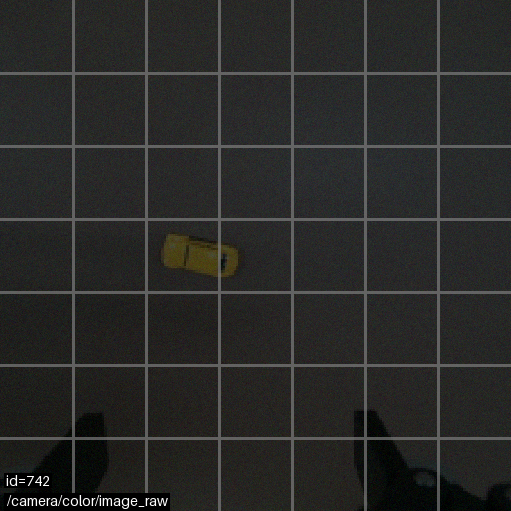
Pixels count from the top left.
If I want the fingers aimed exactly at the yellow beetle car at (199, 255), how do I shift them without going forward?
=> left: 64 mm; up: 25 mm
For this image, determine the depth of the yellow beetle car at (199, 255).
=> 557 mm
